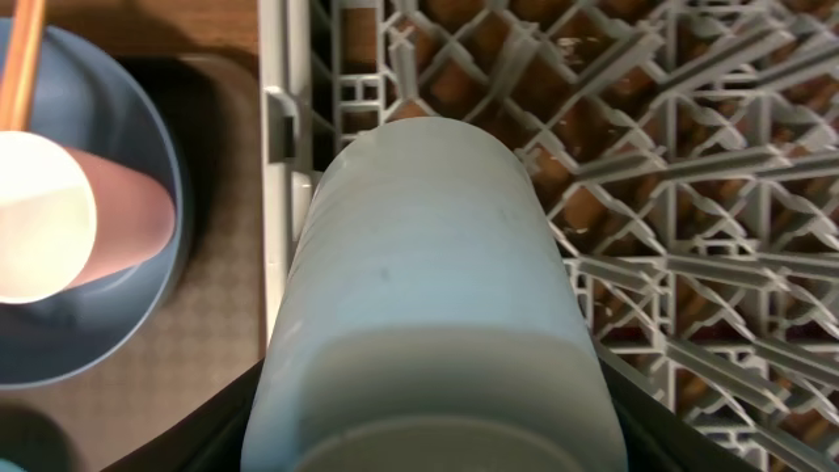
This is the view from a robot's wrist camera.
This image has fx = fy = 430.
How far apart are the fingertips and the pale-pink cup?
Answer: Roughly 182 mm.
